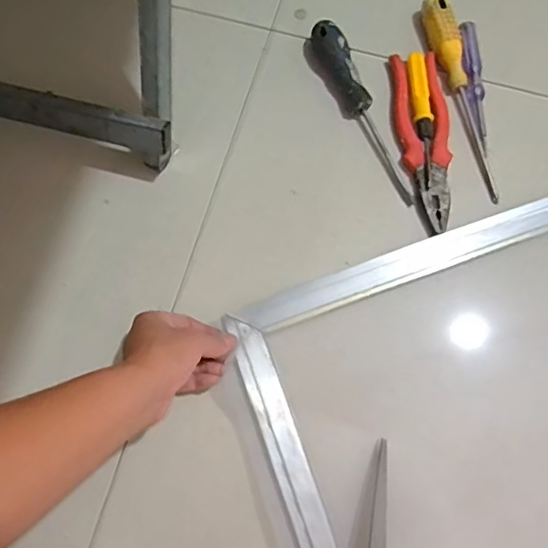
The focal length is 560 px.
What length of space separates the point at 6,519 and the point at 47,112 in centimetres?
36.2

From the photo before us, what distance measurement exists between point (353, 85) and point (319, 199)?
120 millimetres

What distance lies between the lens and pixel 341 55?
22.20 inches

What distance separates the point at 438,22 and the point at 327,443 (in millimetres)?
436

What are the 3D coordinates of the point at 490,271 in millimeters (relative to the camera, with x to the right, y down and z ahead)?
(200, -2, 514)

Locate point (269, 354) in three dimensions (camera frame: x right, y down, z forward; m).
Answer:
(-0.004, 0.072, 0.497)

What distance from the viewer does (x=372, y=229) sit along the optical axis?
0.540 meters

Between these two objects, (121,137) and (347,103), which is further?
(347,103)

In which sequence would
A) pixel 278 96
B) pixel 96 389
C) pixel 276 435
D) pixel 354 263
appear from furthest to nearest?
pixel 278 96 → pixel 354 263 → pixel 276 435 → pixel 96 389

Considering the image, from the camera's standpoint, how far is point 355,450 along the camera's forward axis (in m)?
0.487

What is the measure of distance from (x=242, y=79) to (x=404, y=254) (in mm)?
254

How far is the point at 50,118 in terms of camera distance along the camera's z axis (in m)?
0.513

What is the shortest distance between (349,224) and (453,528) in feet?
0.946

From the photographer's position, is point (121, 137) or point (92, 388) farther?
point (121, 137)

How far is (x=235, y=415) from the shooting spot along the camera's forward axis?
48.9cm

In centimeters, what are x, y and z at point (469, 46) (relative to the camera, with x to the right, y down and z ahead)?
(20.4, -23.8, 58.0)

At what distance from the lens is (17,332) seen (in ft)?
1.698

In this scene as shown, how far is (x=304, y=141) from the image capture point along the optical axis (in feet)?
1.871

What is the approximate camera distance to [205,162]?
1.851 feet

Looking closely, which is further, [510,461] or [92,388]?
[510,461]

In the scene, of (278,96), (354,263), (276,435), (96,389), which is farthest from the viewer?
(278,96)

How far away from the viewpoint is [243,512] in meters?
0.472

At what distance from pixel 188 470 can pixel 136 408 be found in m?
0.139
